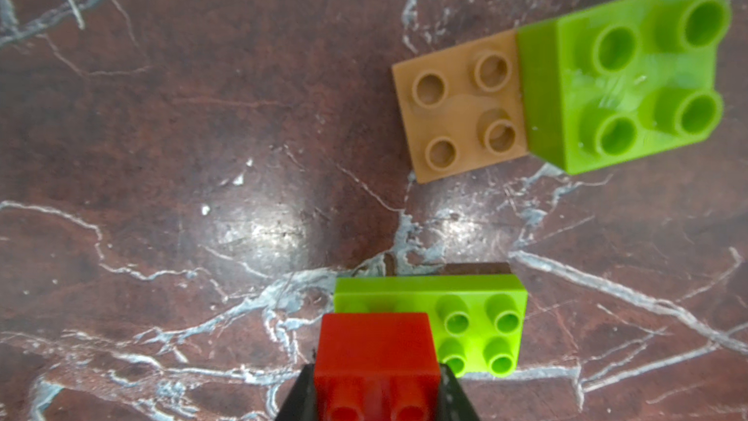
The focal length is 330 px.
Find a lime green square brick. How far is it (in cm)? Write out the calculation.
Pixel: (621, 100)
Endpoints: (608, 3), (651, 153)
Size in the image = sqrt((651 - 608)**2 + (153 - 3)**2) = 156 px
Physical size ~ 3.2 cm
Distance from the camera = focal length * physical size / size in the image = 330 * 3.2 / 156 = 6.8 cm
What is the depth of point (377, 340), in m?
0.09
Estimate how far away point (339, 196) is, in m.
0.11
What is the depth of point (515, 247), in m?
0.11
